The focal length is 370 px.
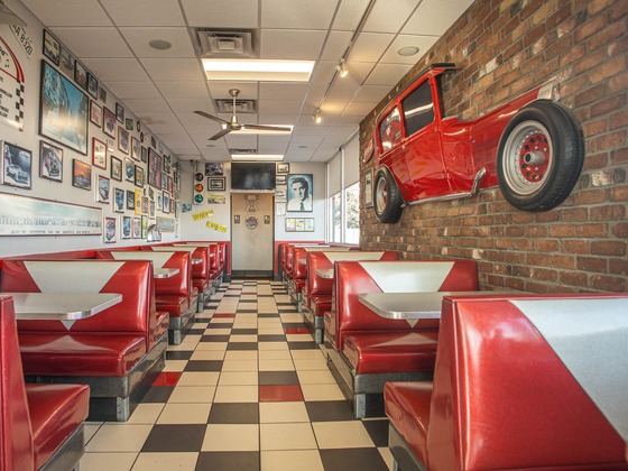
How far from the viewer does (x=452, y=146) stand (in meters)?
3.27

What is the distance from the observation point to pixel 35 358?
1.97m

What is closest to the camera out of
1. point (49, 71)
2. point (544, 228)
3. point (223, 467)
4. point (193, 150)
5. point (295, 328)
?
point (223, 467)

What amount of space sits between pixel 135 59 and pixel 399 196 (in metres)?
3.38

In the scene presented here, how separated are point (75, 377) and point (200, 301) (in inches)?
130

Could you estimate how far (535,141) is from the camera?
2.38m

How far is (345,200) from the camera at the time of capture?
8.31 m

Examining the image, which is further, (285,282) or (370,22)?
(285,282)

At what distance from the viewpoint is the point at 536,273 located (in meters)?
2.51

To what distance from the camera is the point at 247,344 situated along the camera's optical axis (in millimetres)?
3810

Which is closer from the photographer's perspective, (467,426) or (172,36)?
(467,426)

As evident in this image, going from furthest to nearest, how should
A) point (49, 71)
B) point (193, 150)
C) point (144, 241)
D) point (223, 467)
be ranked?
point (193, 150), point (144, 241), point (49, 71), point (223, 467)

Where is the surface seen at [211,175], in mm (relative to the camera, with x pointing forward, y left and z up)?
(9328, 2697, 1553)

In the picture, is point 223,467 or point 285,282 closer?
point 223,467

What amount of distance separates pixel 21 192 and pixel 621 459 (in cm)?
395

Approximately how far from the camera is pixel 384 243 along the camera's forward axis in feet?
17.4

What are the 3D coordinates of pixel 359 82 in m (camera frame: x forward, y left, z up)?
(4.75, -0.55, 1.94)

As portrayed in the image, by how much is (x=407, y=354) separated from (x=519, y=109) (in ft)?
5.66

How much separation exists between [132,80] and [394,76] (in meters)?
3.23

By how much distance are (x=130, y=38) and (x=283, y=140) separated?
4.21m

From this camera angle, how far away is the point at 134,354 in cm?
226

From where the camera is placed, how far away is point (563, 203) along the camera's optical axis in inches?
90.7

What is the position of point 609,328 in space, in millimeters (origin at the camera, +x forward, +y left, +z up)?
(1156, -843, -267)
